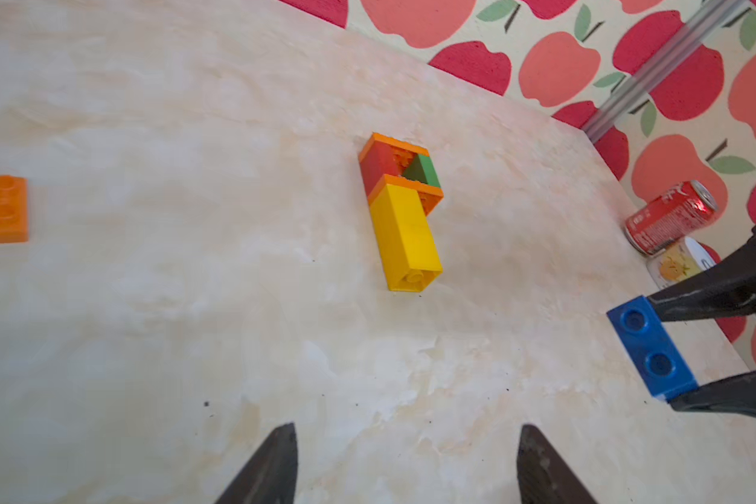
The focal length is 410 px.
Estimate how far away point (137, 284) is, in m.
0.220
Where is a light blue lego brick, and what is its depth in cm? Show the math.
Pixel: (658, 361)
Edges: (632, 361), (670, 339)
Apparent size = √((670 − 632)² + (361 − 339)²) = 44 px
Real size ≈ 1.5 cm
Distance = focal length × real size / apparent size = 410 × 1.5 / 44 = 14.0 cm
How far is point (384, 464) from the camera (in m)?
0.236
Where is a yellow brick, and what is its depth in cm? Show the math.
Pixel: (409, 251)
Edges: (378, 244), (430, 230)
Apparent size = √((430 − 378)² + (244 − 230)²) = 54 px
Real size ≈ 4.3 cm
Distance = focal length × real size / apparent size = 410 × 4.3 / 54 = 32.6 cm
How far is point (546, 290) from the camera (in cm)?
43.7
